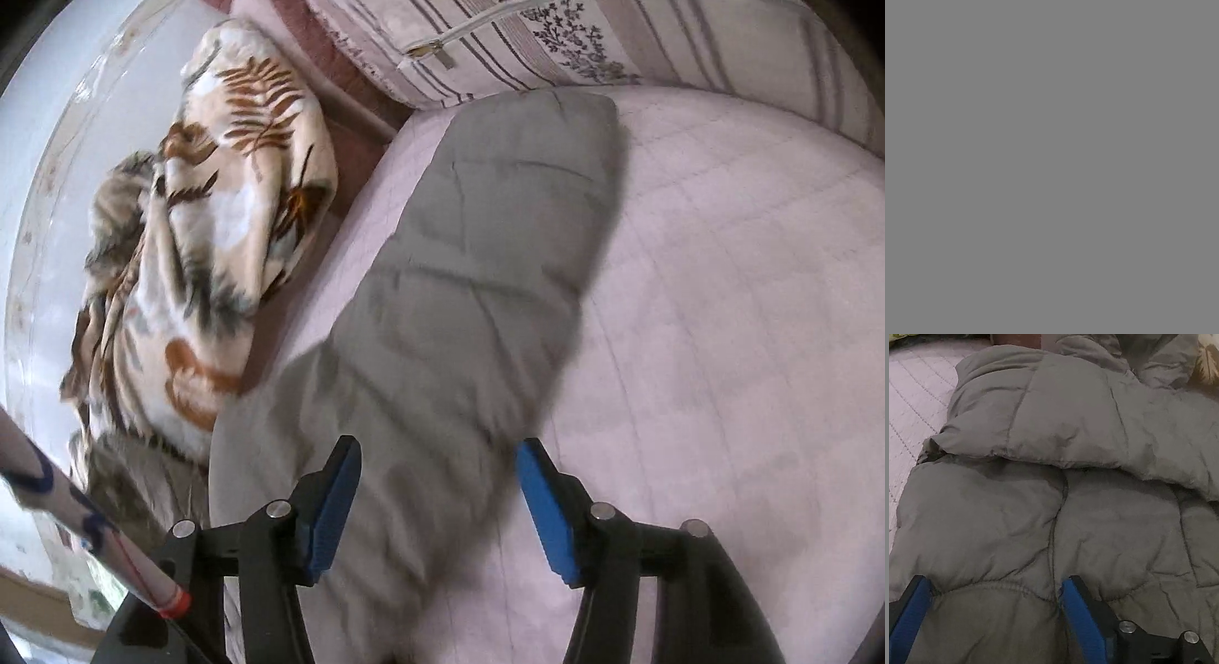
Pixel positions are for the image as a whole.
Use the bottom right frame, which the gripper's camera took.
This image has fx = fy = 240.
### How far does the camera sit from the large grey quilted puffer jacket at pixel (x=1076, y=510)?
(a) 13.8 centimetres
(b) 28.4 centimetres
a

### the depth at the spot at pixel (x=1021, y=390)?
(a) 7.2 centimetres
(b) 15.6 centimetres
b

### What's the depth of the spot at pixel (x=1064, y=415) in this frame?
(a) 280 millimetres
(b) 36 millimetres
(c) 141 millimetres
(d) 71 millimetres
c

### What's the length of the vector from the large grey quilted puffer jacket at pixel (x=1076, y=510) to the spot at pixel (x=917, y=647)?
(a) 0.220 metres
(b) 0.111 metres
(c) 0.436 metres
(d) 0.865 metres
b

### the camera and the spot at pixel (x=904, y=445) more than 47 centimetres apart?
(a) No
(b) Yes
a

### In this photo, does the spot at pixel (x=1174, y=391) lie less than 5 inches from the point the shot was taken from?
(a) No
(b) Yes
a

